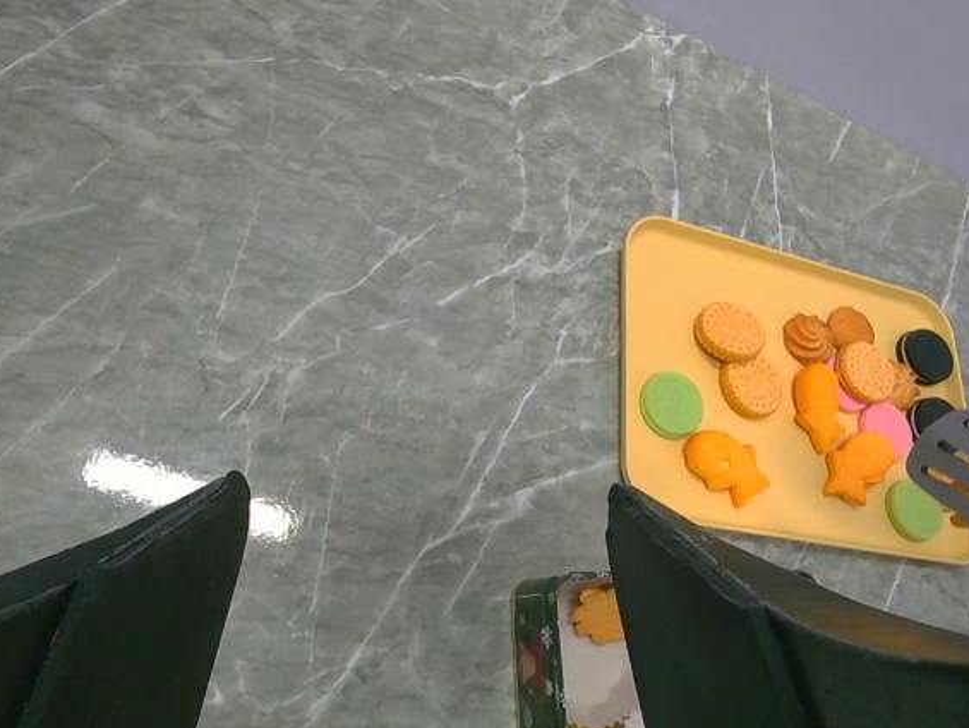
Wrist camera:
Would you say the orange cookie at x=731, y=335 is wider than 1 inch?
Yes.

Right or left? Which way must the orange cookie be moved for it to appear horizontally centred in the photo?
Left.

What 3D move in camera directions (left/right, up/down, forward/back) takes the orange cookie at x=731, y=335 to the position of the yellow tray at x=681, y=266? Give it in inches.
Left by 1.0 inches, then up by 2.1 inches, then forward by 1.1 inches.

